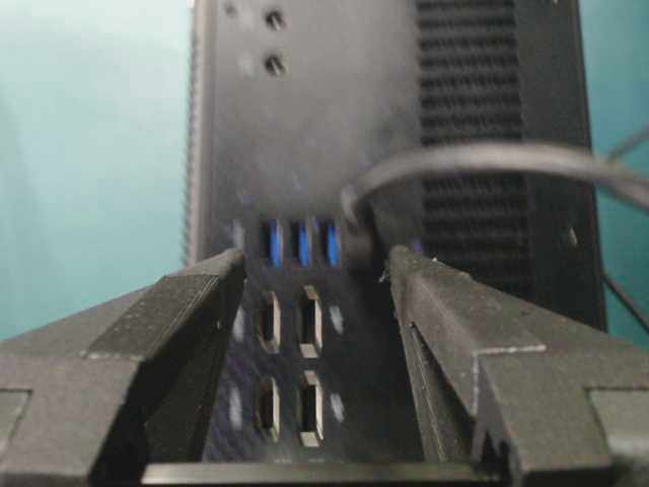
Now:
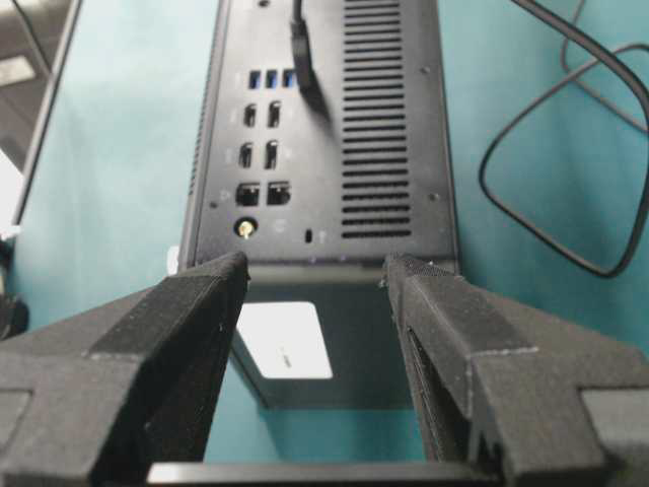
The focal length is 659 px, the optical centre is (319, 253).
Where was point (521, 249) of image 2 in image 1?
[620, 315]
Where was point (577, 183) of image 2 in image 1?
out of view
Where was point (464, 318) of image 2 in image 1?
on the gripper
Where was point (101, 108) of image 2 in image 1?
[37, 69]
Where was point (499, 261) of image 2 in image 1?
hidden
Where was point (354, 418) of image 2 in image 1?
out of view
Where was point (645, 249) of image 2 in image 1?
out of view
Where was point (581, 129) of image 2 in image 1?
out of view
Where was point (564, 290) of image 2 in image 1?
out of view
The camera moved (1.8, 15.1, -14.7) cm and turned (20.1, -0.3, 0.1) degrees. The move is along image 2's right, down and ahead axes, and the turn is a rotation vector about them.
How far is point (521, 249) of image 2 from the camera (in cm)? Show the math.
Same point in image 1: (620, 315)
Lens distortion: small
With the camera's turn undone = (620, 315) rotated by (-20.1, 0.3, -0.1) degrees = (656, 567)
Shift in y = 567 - 249 = 318 px
Pixels from centre = 567 - 253 = 314 px
Depth = (focal length * move down - pixels from centre * move ahead) / shift = (659 * 15.1 - 314 * (-14.7)) / 318 = (9950.9 - (-4615.8)) / 318 = 14566.7 / 318 = 45.8 cm
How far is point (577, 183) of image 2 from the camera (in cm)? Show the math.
Same point in image 1: out of view, so can't triangulate
Estimated depth ≈ 48.2 cm
